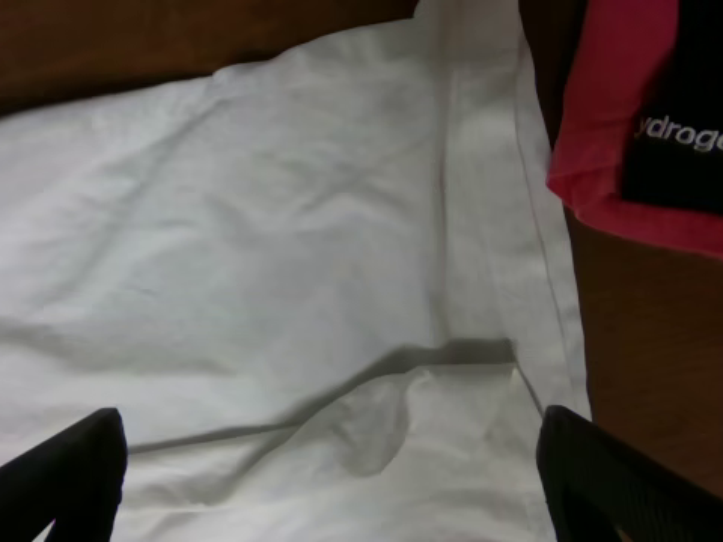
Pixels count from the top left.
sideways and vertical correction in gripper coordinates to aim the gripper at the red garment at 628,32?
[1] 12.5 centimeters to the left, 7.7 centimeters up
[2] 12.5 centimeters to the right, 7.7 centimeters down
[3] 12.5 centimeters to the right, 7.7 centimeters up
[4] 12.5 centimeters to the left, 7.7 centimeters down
3
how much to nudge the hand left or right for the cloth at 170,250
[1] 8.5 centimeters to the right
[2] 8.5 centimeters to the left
2
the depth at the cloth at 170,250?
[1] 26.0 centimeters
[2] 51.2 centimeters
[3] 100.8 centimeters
1
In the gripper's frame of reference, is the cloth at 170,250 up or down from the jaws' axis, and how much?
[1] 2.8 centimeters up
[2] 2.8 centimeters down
2
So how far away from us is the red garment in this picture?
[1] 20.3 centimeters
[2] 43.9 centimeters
1
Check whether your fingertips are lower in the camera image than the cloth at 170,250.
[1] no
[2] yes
2
